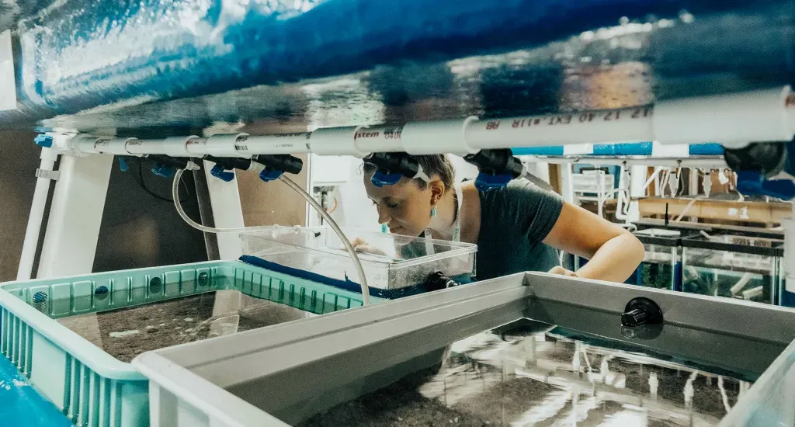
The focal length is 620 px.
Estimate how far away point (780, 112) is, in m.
0.49
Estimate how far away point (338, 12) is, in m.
0.51
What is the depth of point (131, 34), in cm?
66.3
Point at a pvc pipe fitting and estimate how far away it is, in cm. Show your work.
Pixel: (724, 119)
Edge pixels: (653, 123), (786, 116)
Apparent span = √((786 − 653)² + (123 − 116)²) = 133 px
Real span ≈ 11.0 cm
Distance from the camera = focal length × real span ÷ apparent span = 620 × 11.0 ÷ 133 = 51.3 cm
